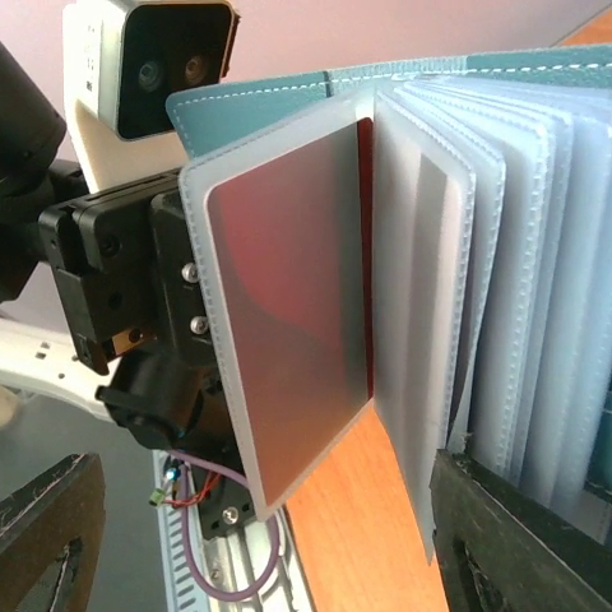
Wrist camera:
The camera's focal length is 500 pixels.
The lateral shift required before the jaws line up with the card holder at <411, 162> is 1.1 inches to the right.
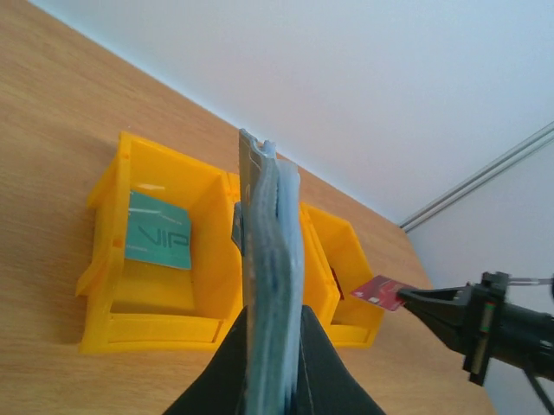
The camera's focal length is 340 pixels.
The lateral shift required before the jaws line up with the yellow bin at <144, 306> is 4.6 inches to the left.
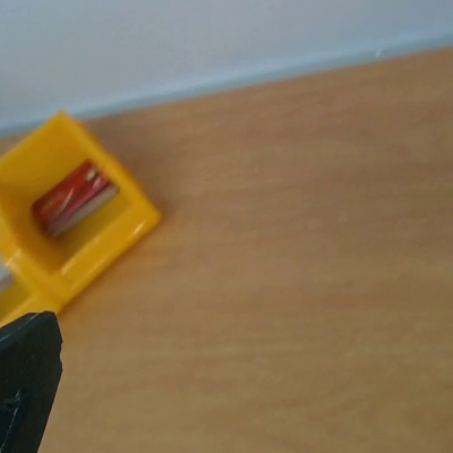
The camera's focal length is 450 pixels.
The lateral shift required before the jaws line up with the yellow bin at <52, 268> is 8.0 inches to the left.
